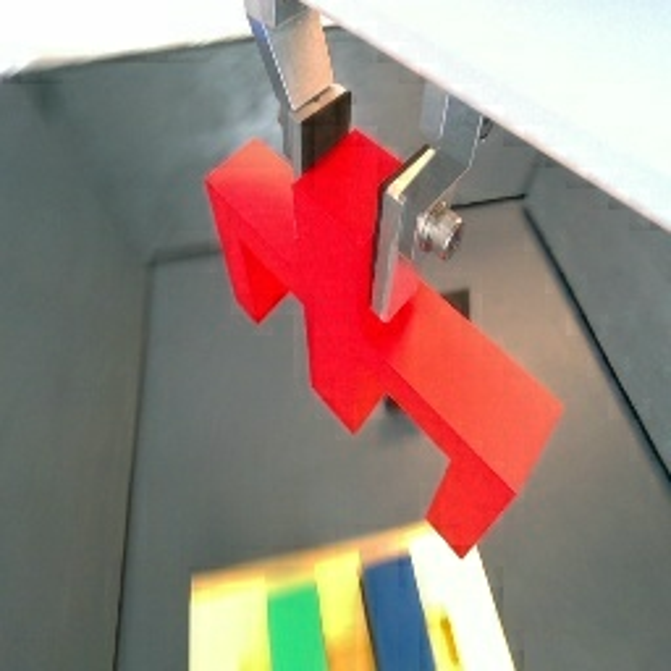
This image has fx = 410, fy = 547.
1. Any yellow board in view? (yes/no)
yes
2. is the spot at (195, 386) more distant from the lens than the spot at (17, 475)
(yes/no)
yes
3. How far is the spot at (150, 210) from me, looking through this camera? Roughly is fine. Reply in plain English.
Roughly 56 centimetres from the viewpoint.
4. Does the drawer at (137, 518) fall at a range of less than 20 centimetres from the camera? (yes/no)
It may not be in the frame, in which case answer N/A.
N/A
